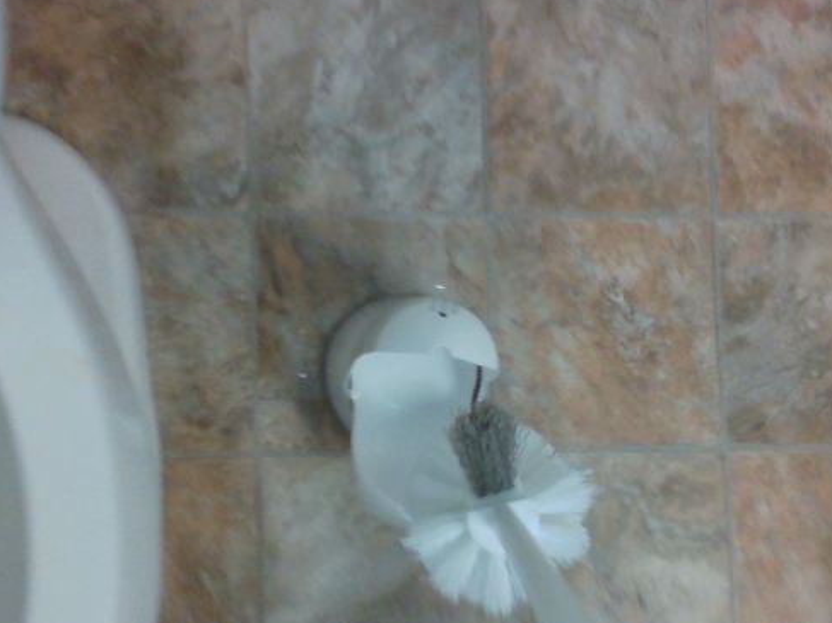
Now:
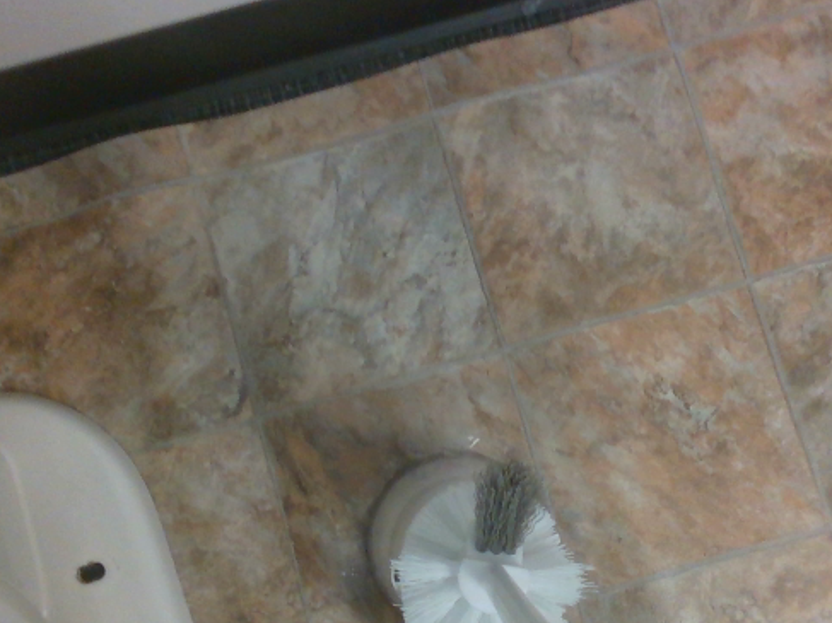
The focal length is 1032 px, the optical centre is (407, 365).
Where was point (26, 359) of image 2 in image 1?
[46, 91]
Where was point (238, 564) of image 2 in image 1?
[197, 339]
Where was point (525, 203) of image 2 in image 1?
[541, 86]
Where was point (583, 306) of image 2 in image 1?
[568, 196]
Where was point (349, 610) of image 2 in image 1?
[294, 407]
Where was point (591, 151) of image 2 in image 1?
[611, 55]
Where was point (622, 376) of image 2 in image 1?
[585, 270]
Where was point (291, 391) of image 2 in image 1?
[288, 197]
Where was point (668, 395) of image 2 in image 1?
[619, 298]
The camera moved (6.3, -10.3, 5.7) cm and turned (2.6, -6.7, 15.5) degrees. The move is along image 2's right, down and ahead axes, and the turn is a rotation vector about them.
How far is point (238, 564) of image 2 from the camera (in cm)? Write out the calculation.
Same point in image 1: (197, 339)
Lens distortion: small
With the camera's turn undone = (197, 339) rotated by (-2.6, 6.7, -15.5) degrees = (326, 425)
Parallax in y = 425 - 564 = -139 px
Pixels from centre = 425 - 365 = 60 px
Depth = (focal length * move down - pixels from centre * move ahead) / parallax = (1032 * (-10.3) - 60 * 5.7) / (-139) = (-10629.6 - 342) / (-139) = -10971.6 / (-139) = 78.9 cm
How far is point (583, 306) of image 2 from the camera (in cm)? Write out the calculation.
Same point in image 1: (568, 196)
Lens distortion: small
With the camera's turn undone = (568, 196) rotated by (-2.6, 6.7, -15.5) degrees = (645, 186)
Parallax in y = 186 - 306 = -120 px
Pixels from centre = 186 - 365 = -179 px
Depth = (focal length * move down - pixels from centre * move ahead) / parallax = (1032 * (-10.3) - (-179) * 5.7) / (-120) = (-10629.6 - (-1020.3)) / (-120) = -9609.3 / (-120) = 80.1 cm
